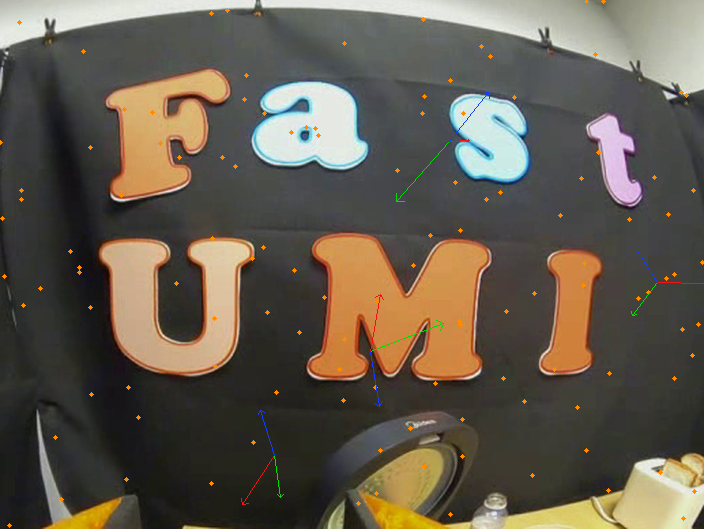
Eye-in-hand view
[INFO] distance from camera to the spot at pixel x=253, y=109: 0.858 m.
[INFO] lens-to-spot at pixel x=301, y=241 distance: 0.843 m.
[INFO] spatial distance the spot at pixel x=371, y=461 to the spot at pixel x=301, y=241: 0.545 m.
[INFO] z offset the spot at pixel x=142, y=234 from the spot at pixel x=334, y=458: 0.413 m.
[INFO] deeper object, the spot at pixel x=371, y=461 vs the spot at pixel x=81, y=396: The spot at pixel x=81, y=396.
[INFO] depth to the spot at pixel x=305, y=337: 0.831 m.
